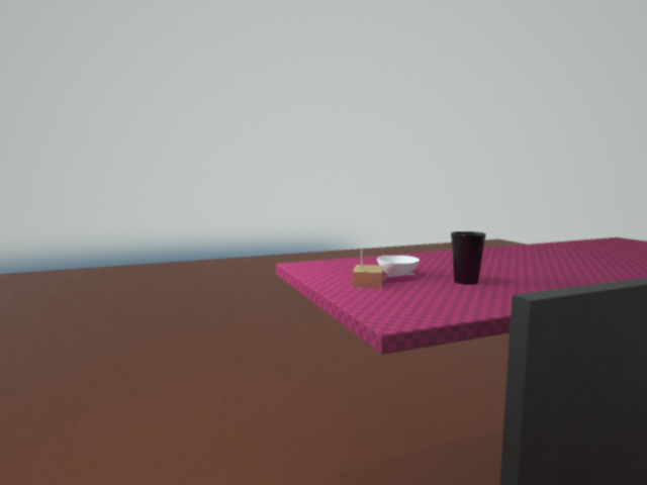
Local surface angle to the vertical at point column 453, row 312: 90 degrees
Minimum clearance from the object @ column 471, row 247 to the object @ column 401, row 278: 7.9 centimetres
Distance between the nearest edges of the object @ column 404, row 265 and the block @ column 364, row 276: 2.1 centimetres
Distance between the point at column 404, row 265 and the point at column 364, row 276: 11.5 centimetres
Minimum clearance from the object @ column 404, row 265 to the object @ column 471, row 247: 7.5 centimetres
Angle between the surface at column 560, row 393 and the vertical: 0 degrees
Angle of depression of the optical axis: 9 degrees
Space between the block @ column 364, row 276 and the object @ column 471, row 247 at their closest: 14.5 centimetres
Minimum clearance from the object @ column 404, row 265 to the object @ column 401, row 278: 1.4 centimetres
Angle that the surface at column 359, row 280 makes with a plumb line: 0 degrees
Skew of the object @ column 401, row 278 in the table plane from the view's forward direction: 70 degrees
